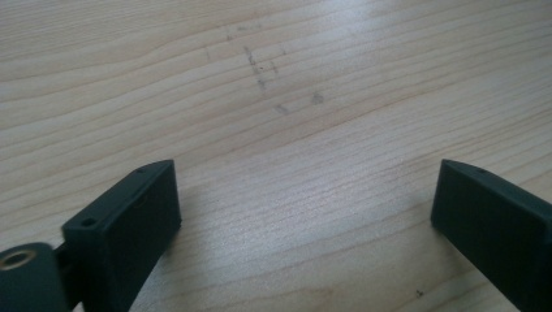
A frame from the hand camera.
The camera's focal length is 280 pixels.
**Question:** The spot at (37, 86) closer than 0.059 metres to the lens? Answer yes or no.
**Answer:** no

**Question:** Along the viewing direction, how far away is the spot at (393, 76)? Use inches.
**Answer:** 5.0 inches

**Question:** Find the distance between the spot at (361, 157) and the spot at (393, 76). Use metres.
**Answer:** 0.044 metres

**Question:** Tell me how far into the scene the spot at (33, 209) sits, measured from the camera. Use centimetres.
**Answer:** 11.2 centimetres

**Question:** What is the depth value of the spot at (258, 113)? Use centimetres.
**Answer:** 12.3 centimetres

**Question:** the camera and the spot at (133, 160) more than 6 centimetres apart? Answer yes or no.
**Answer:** yes

